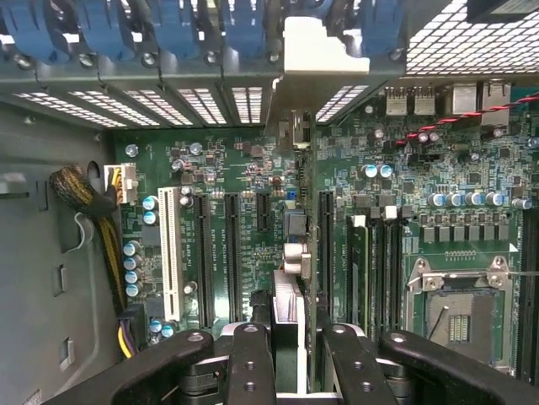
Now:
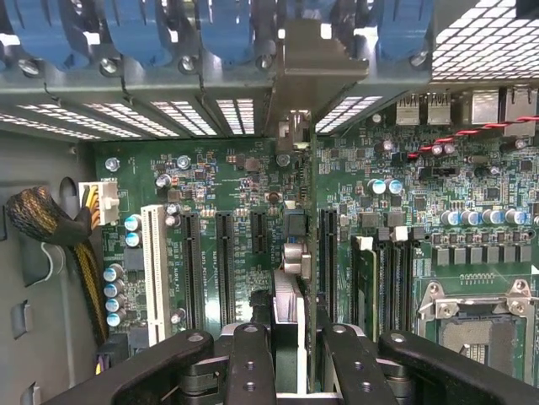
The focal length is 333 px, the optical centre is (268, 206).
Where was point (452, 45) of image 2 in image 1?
[429, 43]
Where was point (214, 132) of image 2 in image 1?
[224, 121]
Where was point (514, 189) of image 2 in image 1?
[494, 174]
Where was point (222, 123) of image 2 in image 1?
[233, 111]
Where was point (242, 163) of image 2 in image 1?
[249, 149]
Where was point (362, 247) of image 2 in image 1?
[356, 224]
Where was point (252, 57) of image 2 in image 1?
[263, 53]
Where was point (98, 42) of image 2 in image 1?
[140, 40]
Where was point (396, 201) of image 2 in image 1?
[386, 184]
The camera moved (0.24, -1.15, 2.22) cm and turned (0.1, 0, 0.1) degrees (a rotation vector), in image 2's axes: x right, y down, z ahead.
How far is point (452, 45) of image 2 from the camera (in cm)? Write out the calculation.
In image 1: (429, 43)
Lens distortion: small
Without the rotation = (429, 43) rotated by (-0.1, 0, -0.1) degrees = (429, 43)
Shift in x = 429 - 452 = -23 px
Pixels from centre = 429 - 268 = 161 px
Depth = (focal length * move right - pixels from centre * move ahead) / shift = (333 * 0.24 - 161 * 2.22) / (-23) = (79.92 - 357.42) / (-23) = -277.5 / (-23) = 12.1 cm
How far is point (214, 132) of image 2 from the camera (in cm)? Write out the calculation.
In image 1: (224, 121)
Lens distortion: small
Without the rotation = (224, 121) rotated by (-0.1, 0, -0.1) degrees = (224, 122)
Shift in x = 224 - 214 = 10 px
Pixels from centre = 224 - 268 = -44 px
Depth = (focal length * move right - pixels from centre * move ahead) / shift = (333 * 0.24 - (-44) * 2.22) / 10 = (79.92 - (-97.68)) / 10 = 177.6 / 10 = 17.8 cm
